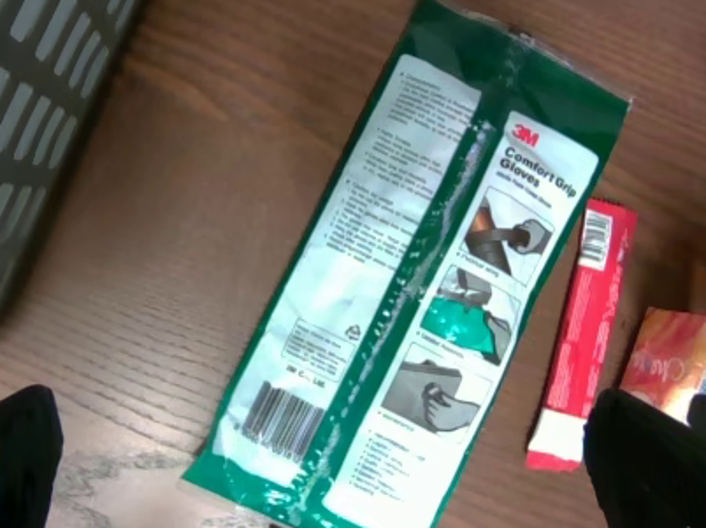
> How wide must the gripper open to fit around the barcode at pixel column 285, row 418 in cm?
I'd put it at 3.6cm.
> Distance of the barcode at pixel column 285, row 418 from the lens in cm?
Around 30.1cm.
